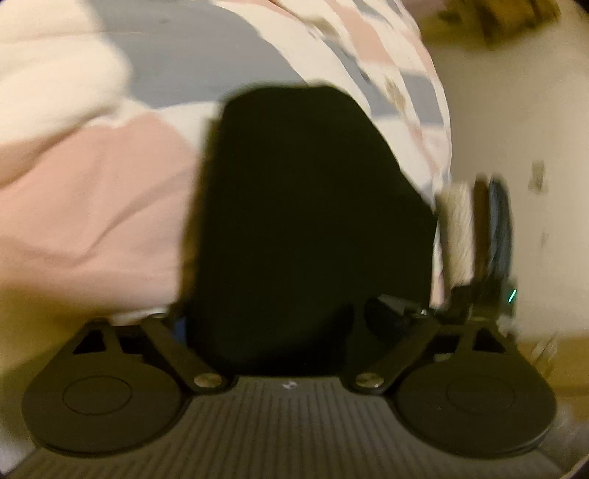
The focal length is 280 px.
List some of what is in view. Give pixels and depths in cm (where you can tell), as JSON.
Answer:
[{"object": "black garment", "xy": [309, 220]}, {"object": "pale floor", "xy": [515, 129], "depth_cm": 111.0}, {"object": "quilt", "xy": [92, 184], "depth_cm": 9.8}]

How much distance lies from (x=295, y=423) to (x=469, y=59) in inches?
86.24

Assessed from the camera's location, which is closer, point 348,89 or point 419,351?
point 419,351

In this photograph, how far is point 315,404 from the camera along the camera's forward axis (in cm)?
5.2

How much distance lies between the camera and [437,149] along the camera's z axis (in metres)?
0.576

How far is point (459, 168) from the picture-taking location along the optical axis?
1375 millimetres

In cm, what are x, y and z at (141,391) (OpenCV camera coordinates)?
(-3.5, 3.7, 5.1)

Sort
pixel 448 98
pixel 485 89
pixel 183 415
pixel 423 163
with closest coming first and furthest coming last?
1. pixel 183 415
2. pixel 423 163
3. pixel 485 89
4. pixel 448 98

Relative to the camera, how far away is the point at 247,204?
12.2 cm

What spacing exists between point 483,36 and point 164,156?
220.3 cm

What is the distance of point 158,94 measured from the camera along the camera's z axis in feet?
0.399

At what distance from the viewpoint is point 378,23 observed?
401mm

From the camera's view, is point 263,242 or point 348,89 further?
point 348,89

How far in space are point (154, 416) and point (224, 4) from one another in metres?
0.263

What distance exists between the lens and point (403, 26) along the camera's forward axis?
18.48 inches

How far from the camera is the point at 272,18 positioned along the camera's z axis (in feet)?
0.667

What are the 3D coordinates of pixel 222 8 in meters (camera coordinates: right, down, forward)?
(-0.056, -0.186, 0.163)

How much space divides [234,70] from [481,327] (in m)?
0.191
